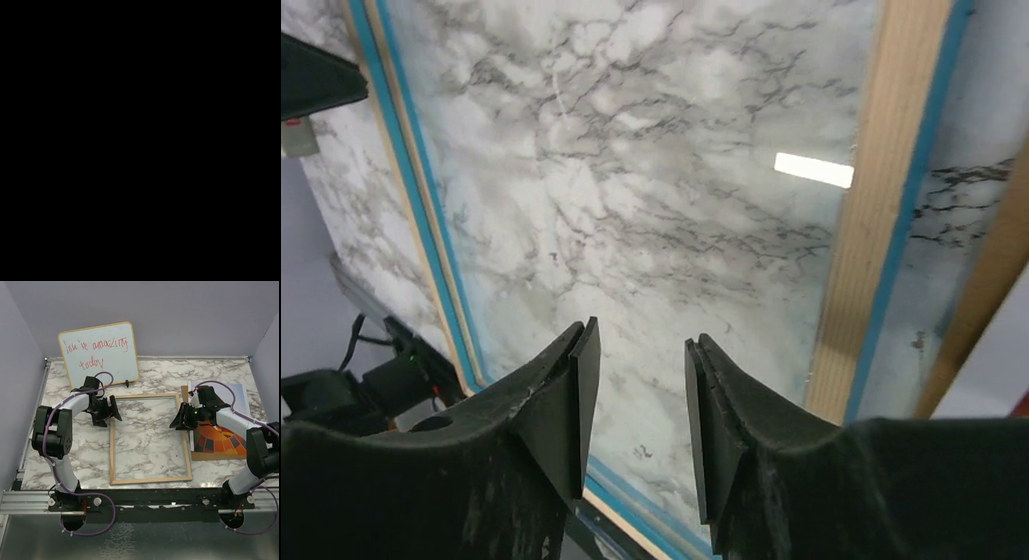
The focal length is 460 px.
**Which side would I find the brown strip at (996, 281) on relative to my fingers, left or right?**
right

